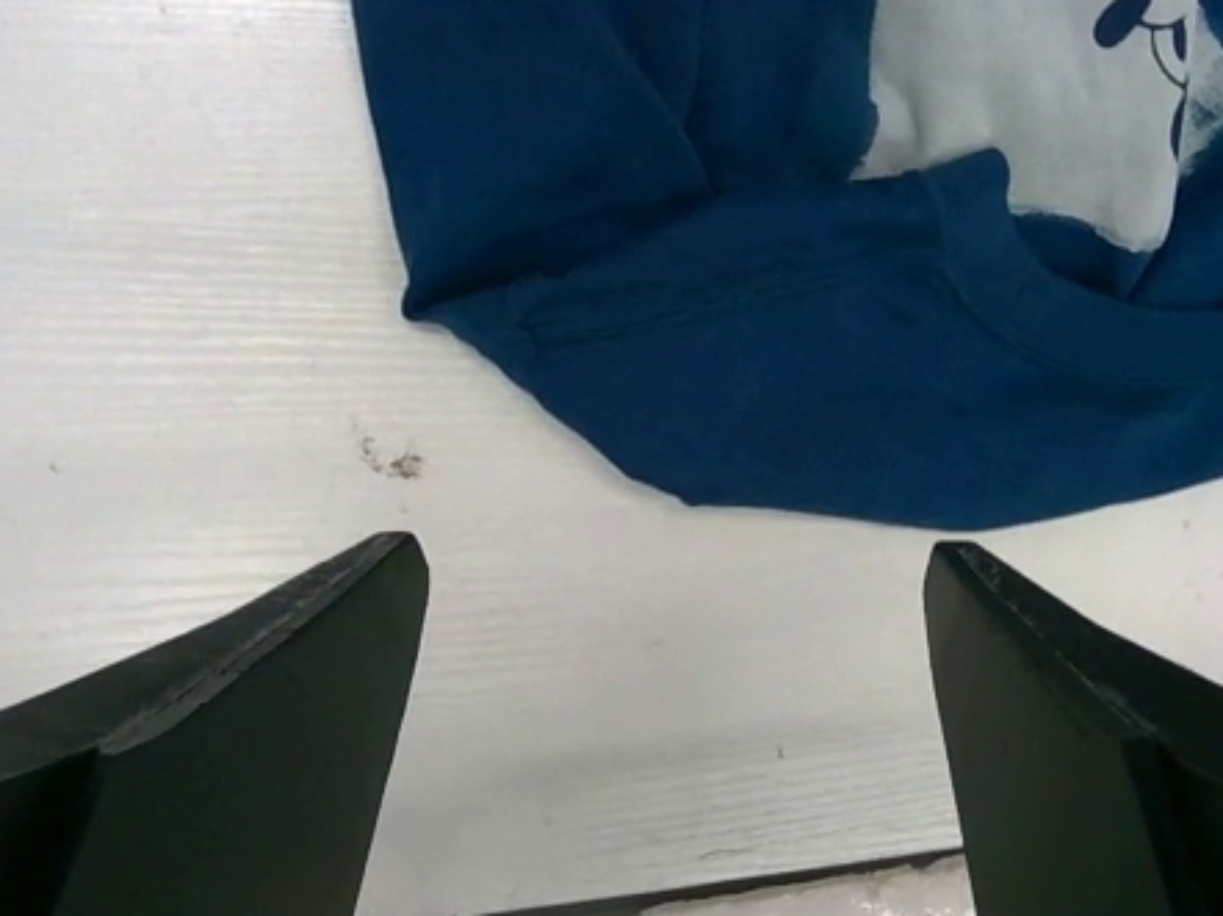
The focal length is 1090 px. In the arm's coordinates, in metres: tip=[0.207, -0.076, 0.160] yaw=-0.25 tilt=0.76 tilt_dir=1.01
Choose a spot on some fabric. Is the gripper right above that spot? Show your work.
Fabric: pixel (906, 139)
Where the gripper would land: (544, 418)
Error right in the picture ≈ 0.096 m
Error up in the picture ≈ 0.071 m
Picture right, in the arm's axes = (cos(yaw), sin(yaw)) = (cos(-0.25), sin(-0.25)) = (0.969, -0.247)
Picture up, in the arm's axes = (-sin(yaw), cos(yaw)) = (0.247, 0.969)
Move = error right · picture right + error up · picture up = 0.096 · (0.969, -0.247) + 0.071 · (0.247, 0.969) = (0.111, 0.045) m
Target = tip + move = (0.207, -0.076) + (0.111, 0.045) = (0.318, -0.031) m
Distance to move = √(0.111² + 0.045²) = 0.120 m
Lined up (within 0.02 m)? 0.120 ≥ 0.02, so no
